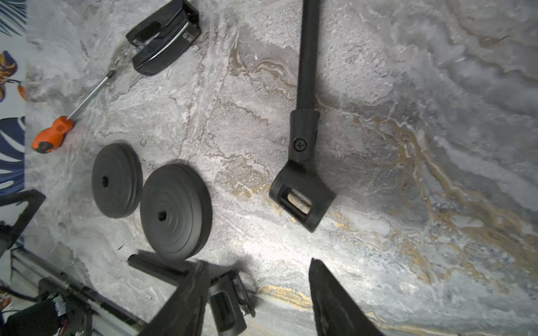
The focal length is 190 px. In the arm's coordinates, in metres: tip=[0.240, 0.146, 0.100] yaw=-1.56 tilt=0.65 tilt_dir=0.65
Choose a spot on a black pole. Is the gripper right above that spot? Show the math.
Black pole: at (309, 29)
Going straight down, the gripper lands at: (302, 225)
Gap right in the picture ≈ 0.012 m
Gap up in the picture ≈ 0.164 m
Picture right, in the arm's axes = (cos(yaw), sin(yaw)) = (cos(-1.56), sin(-1.56)) = (0.011, -1.000)
Picture up, in the arm's axes = (-sin(yaw), cos(yaw)) = (1.000, 0.011)
Move = gap right · picture right + gap up · picture up = 0.012 · (0.011, -1.000) + 0.164 · (1.000, 0.011) = (0.164, -0.010) m
New position = tip + move = (0.240, 0.146) + (0.164, -0.010) = (0.404, 0.136) m
Length of the move = √(0.164² + (-0.010)²) = 0.164 m
Lined up (within 0.02 m)? 0.164 ≥ 0.02, so no
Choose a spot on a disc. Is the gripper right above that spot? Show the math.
Disc: at (116, 173)
Going straight down, the gripper lands at: (302, 225)
Gap right in the picture ≈ -0.272 m
Gap up in the picture ≈ 0.045 m
Picture right, in the arm's axes = (cos(yaw), sin(yaw)) = (cos(-1.56), sin(-1.56)) = (0.011, -1.000)
Picture up, in the arm's axes = (-sin(yaw), cos(yaw)) = (1.000, 0.011)
Move = gap right · picture right + gap up · picture up = -0.272 · (0.011, -1.000) + 0.045 · (1.000, 0.011) = (0.042, 0.272) m
New position = tip + move = (0.240, 0.146) + (0.042, 0.272) = (0.282, 0.418) m
Length of the move = √(0.042² + 0.272²) = 0.275 m
Lined up (within 0.02 m)? 0.275 ≥ 0.02, so no
